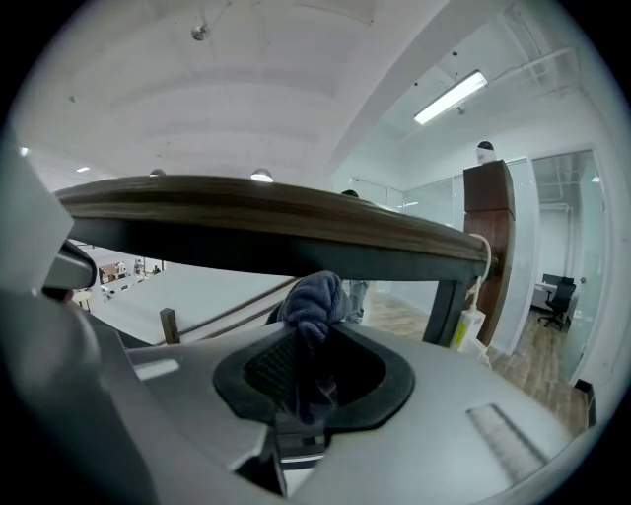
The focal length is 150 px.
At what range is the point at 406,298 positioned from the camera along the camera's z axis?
269.0cm

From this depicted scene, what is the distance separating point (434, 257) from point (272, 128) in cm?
421.2

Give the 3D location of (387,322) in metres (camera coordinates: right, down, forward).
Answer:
(0.948, 0.991, 1.800)

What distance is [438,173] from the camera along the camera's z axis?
2.104 m

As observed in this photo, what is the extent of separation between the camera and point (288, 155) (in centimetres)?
401.9

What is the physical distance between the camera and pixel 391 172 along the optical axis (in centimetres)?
290.0

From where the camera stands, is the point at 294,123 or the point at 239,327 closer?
the point at 239,327

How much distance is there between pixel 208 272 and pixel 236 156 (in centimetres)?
436.9

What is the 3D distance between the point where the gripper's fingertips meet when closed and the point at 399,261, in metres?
0.117

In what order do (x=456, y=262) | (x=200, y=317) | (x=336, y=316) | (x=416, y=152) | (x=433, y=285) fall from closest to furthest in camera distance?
(x=336, y=316), (x=456, y=262), (x=200, y=317), (x=433, y=285), (x=416, y=152)

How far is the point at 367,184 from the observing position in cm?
286.0

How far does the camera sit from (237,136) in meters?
3.129

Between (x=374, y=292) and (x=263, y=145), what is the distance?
186.17 inches

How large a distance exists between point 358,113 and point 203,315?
2607 mm

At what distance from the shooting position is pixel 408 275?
0.547 ft

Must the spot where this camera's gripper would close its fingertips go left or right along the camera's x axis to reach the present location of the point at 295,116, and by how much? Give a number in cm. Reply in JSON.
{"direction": "left", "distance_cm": 48.3}

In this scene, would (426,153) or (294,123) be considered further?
(294,123)

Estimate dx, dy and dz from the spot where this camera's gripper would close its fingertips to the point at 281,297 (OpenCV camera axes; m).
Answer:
(-0.390, 0.476, 1.457)

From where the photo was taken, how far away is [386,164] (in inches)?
112.30

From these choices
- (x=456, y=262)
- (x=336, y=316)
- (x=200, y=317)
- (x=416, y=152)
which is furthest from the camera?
(x=416, y=152)

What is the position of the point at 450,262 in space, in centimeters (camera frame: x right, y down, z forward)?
(19.1, 2.0, 17.4)

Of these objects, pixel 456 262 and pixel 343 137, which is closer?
pixel 456 262

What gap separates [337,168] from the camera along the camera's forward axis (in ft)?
7.072

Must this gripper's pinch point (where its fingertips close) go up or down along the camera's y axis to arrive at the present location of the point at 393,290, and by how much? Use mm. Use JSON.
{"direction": "down", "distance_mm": 887}

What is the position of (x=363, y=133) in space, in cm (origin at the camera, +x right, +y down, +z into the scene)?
(46.9, -119.2, 128.7)

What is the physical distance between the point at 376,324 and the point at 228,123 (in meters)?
5.002

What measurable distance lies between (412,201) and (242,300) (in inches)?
137.44
